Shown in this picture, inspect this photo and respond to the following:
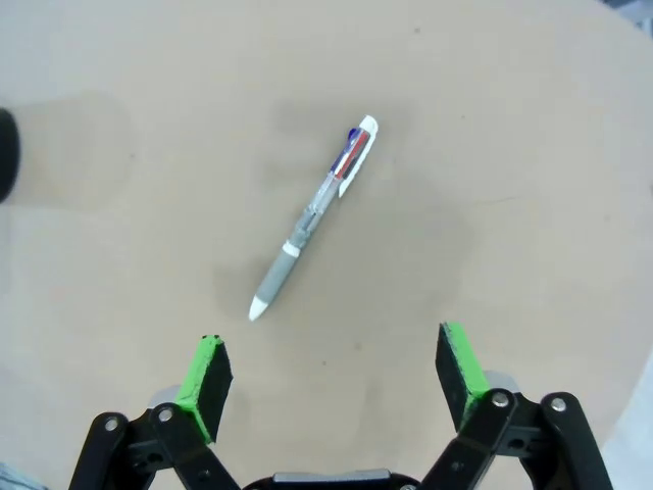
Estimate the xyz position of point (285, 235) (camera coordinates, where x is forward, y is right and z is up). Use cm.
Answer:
(22.5, -2.6, 1.0)

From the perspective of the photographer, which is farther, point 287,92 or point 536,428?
point 287,92

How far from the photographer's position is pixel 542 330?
243mm

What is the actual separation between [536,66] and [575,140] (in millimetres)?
59

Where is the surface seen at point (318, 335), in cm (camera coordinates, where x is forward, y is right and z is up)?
(23.9, -0.5, -5.4)

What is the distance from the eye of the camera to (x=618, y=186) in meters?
0.220

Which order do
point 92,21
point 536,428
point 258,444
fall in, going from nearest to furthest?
point 536,428 < point 92,21 < point 258,444

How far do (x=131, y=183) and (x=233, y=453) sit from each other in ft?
0.717

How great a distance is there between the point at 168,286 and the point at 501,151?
235 mm

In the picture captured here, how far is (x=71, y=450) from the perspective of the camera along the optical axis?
0.874 ft

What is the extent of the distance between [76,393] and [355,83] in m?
0.325

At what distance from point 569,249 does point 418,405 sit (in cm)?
16.1

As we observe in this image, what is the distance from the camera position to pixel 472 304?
0.236 m

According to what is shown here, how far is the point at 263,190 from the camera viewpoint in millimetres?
218

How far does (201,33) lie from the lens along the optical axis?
0.196 meters

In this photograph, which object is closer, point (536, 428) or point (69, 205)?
point (536, 428)

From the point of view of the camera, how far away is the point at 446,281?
233mm

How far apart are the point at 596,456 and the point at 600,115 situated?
25.1cm

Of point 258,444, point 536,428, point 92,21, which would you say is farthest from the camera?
point 258,444

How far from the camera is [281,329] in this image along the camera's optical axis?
0.237 m

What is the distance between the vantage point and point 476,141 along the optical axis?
214mm

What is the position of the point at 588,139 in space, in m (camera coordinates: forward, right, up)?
(0.213, 0.189, 0.082)
